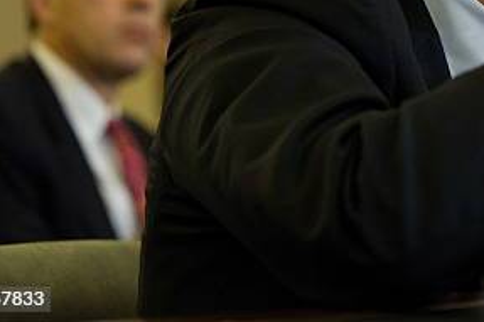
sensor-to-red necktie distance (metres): 3.70
